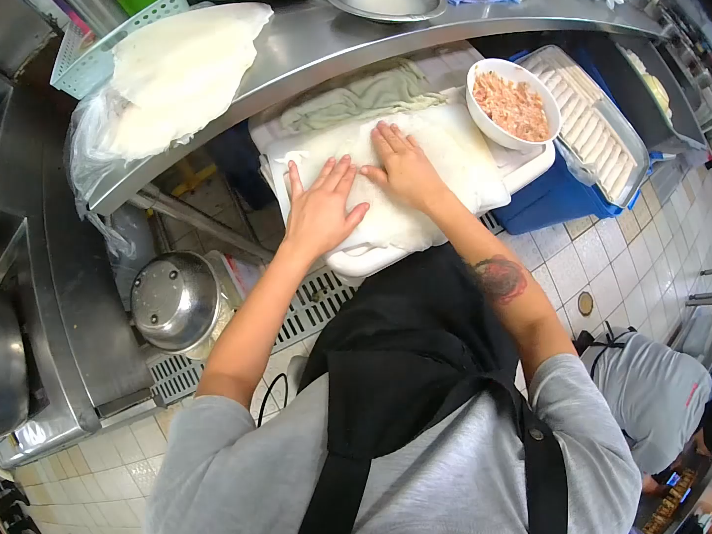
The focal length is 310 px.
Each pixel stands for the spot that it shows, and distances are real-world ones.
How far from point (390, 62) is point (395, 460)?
1.984 feet

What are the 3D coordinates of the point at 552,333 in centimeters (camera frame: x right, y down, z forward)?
(23.6, 7.3, 30.2)

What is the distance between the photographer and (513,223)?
110.1 cm

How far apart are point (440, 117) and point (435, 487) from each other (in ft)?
1.762

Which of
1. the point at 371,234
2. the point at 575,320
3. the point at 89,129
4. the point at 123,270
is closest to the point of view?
the point at 89,129

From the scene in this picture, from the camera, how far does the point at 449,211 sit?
39.6cm

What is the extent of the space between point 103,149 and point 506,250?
0.537m

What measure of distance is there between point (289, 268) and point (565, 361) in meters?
0.344

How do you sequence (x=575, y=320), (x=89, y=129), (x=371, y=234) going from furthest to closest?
(x=575, y=320) > (x=371, y=234) > (x=89, y=129)

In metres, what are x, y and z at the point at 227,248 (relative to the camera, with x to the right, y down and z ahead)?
(-0.469, -0.075, 1.054)

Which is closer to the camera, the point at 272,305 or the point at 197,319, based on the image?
the point at 272,305

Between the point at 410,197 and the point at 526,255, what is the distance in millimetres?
1037

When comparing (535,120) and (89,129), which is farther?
(535,120)

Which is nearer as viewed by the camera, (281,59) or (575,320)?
(281,59)

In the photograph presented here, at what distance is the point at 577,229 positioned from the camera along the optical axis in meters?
1.215

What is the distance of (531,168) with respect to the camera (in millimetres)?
492

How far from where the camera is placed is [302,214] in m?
0.405

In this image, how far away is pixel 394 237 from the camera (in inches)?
18.04

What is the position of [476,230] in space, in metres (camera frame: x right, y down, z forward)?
(0.160, -0.050, 0.380)

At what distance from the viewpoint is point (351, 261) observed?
1.520ft

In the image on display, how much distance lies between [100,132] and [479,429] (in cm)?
51.3

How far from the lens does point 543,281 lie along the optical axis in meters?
1.188

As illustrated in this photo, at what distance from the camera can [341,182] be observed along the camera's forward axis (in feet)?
1.415
